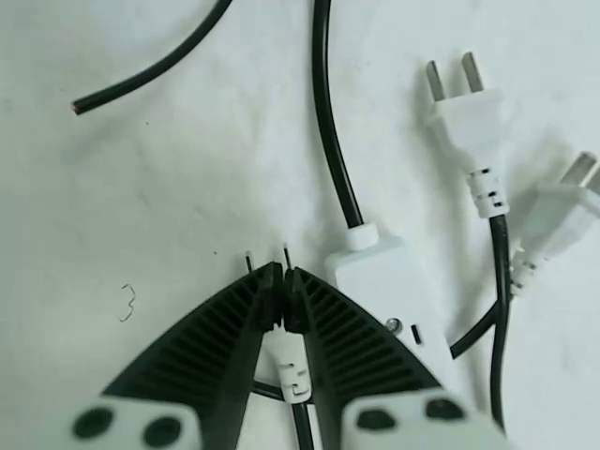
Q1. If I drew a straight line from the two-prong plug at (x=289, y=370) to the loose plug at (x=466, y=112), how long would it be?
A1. approximately 106 millimeters

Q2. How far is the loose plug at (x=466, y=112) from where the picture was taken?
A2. approximately 138 millimeters

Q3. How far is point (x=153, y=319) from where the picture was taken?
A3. approximately 148 millimeters

